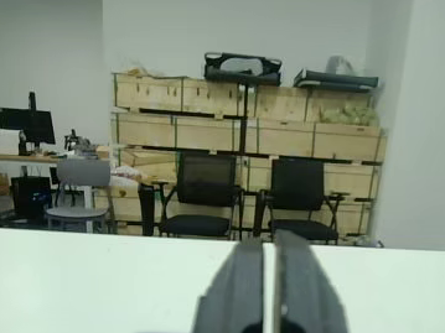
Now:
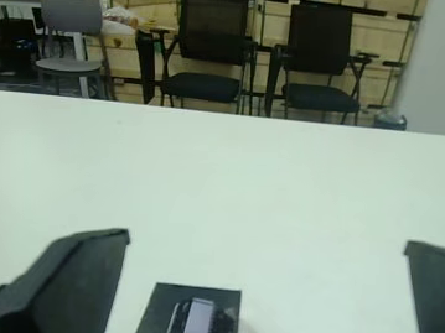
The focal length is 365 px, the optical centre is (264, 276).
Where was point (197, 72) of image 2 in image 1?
[192, 214]
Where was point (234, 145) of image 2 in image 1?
[215, 266]
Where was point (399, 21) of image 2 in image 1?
[364, 167]
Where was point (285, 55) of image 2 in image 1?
[269, 197]
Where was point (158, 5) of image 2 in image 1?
[159, 164]
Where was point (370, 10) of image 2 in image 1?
[338, 160]
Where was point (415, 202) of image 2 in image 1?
[384, 306]
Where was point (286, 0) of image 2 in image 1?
[267, 156]
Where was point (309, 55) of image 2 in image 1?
[289, 196]
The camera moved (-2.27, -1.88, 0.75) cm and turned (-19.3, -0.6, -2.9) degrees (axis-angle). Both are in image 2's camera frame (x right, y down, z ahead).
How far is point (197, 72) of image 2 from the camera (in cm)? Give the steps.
Same point in image 1: (192, 214)
Lens distortion: small
Without the rotation = (192, 214) rotated by (19.3, 0.6, 2.9) degrees = (194, 70)
Shift in x = 194 - 197 = -3 px, too small to triangulate
Depth ~ 275.6 cm
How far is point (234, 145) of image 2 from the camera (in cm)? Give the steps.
Same point in image 1: (215, 266)
Lens distortion: small
Without the rotation = (215, 266) rotated by (19.3, 0.6, 2.9) degrees = (219, 134)
Shift in x = 219 - 234 = -15 px
Pixels from centre = 219 - 264 = -45 px
Depth = (focal length * move right - pixels from centre * move ahead) / shift = (365 * (-2.27) - (-45) * 0.75) / (-15) = (-828.55 - (-33.75)) / (-15) = -794.8 / (-15) = 53.0 cm
